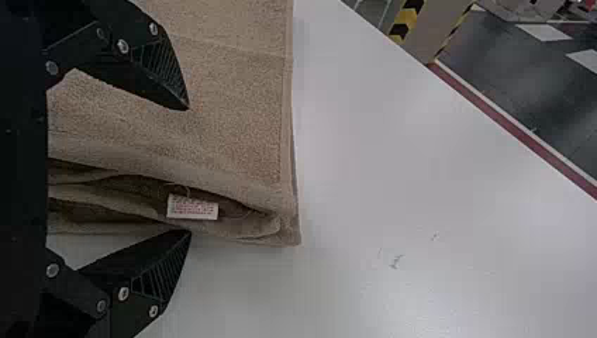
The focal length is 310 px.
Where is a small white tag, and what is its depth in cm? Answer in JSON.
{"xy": [192, 207], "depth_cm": 18.5}
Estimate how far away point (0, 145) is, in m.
0.093
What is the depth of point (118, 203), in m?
0.177
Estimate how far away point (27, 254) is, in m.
0.095
